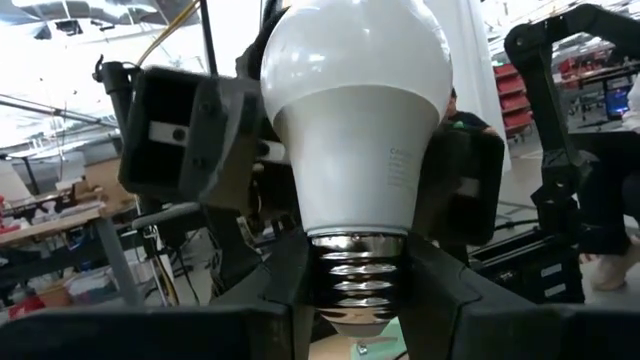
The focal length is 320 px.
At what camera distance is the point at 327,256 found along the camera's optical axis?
0.286ft

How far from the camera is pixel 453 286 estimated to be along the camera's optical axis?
0.065 meters

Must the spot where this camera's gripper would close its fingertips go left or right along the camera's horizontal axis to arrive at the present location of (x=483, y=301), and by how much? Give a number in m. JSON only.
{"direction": "right", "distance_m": 0.019}

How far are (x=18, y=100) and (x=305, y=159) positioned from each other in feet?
15.244

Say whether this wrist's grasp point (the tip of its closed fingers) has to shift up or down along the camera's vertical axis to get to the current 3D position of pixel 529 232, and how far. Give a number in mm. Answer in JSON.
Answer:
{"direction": "down", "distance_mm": 78}

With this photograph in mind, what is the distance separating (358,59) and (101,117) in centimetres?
433.4

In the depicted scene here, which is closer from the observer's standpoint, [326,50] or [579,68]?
[326,50]

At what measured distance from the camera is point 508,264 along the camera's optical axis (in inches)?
22.15

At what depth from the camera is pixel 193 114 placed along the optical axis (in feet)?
0.451

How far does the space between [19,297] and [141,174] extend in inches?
124.97

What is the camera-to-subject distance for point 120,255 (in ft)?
6.705

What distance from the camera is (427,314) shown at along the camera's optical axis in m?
0.070

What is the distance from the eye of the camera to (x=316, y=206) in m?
0.091

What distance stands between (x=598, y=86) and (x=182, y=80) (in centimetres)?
504.5

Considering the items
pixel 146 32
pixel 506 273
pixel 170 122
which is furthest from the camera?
pixel 146 32

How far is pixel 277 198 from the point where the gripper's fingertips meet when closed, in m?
0.064

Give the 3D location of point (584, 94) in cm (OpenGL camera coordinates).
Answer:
(313.2, 105.9, -383.9)

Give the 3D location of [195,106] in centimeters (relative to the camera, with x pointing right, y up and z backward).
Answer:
(-5.4, 3.3, -13.8)

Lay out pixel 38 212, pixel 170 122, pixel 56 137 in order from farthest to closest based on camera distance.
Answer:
pixel 56 137 > pixel 38 212 > pixel 170 122

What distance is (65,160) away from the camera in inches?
130.61

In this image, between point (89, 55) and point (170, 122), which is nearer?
point (170, 122)

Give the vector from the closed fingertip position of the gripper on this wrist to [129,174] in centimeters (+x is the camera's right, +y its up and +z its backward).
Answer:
(-10.0, 2.3, -4.0)

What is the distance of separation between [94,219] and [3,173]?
791 mm

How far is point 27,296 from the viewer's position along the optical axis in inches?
83.92

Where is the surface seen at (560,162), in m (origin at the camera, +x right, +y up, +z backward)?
(0.429, 0.037, -0.579)

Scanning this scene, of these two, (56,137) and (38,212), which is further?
(56,137)

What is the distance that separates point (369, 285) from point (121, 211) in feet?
7.739
